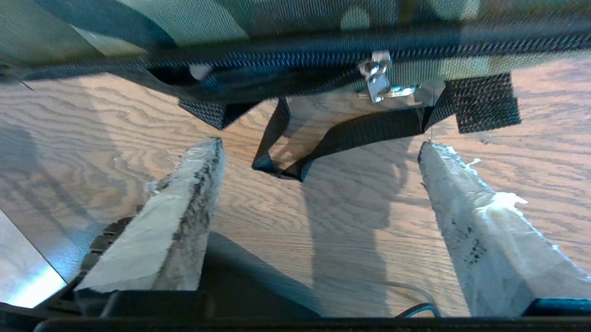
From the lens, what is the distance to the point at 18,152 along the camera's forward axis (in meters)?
0.45

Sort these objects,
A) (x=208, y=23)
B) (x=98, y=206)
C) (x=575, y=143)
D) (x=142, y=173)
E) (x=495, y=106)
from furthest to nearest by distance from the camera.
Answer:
1. (x=98, y=206)
2. (x=142, y=173)
3. (x=575, y=143)
4. (x=495, y=106)
5. (x=208, y=23)

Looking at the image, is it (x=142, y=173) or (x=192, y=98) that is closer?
(x=192, y=98)

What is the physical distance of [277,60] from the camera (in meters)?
0.10

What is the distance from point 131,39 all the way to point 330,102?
19.2 cm

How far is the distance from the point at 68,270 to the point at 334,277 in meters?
0.59

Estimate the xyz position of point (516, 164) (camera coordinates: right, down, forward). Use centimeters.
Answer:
(19.8, -0.4, 26.6)

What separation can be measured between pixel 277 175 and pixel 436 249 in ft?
0.67

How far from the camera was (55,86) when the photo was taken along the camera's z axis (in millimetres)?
356

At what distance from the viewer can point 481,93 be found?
13.1cm

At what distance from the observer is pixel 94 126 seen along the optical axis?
0.38 m

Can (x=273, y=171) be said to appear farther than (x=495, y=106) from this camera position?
Yes

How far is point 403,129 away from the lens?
0.26 meters

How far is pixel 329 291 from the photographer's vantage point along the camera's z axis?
44.2cm

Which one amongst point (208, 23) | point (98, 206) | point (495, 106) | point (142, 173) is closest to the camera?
point (208, 23)

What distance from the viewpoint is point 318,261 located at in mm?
411

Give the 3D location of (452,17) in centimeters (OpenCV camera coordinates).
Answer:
(4.5, -4.4, 8.6)

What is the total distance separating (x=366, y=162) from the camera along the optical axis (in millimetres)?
304

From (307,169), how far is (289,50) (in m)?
0.23

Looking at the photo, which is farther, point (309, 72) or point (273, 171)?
point (273, 171)

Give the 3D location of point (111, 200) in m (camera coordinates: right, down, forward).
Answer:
(-0.287, 0.049, 0.456)

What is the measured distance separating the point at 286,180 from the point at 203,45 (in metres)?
0.25

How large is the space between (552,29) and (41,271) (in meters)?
0.92
